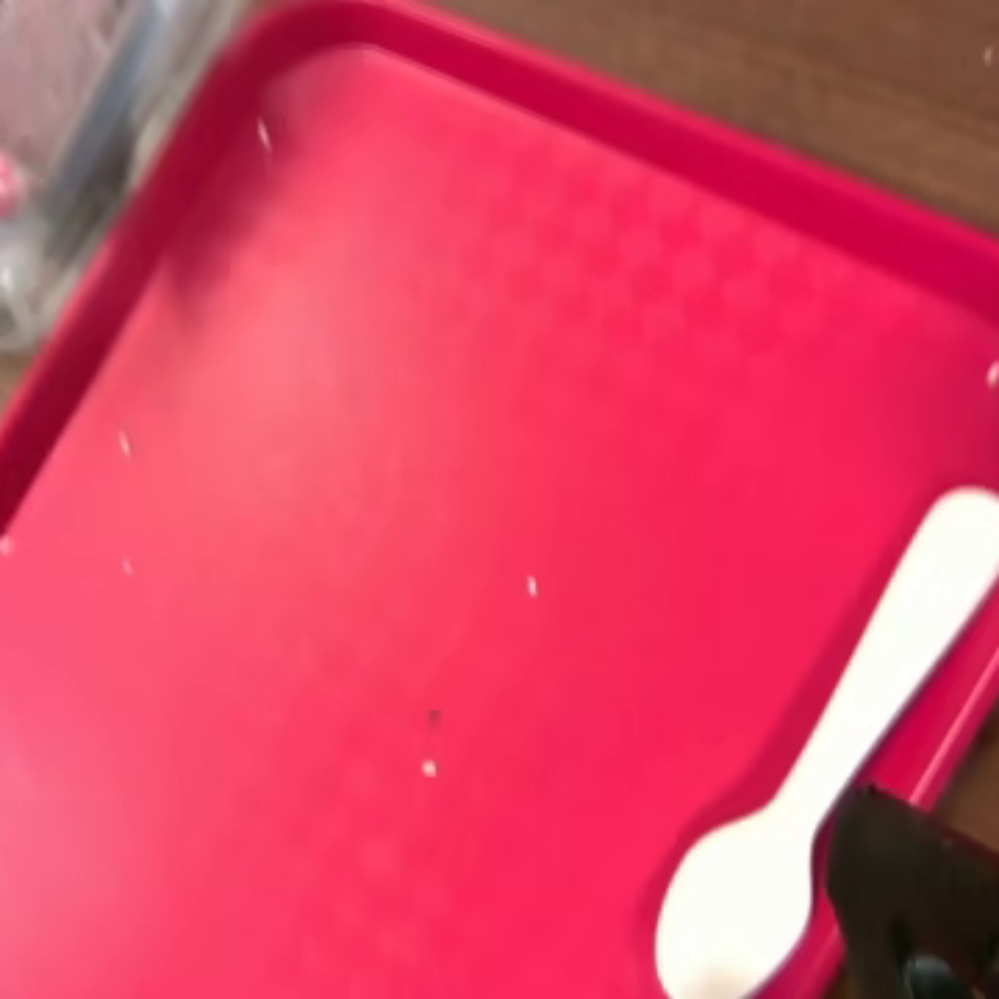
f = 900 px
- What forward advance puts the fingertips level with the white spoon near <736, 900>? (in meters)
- 0.102 meters
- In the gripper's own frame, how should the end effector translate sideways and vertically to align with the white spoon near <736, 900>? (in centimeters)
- right by 9.0 centimeters, down by 12.6 centimeters
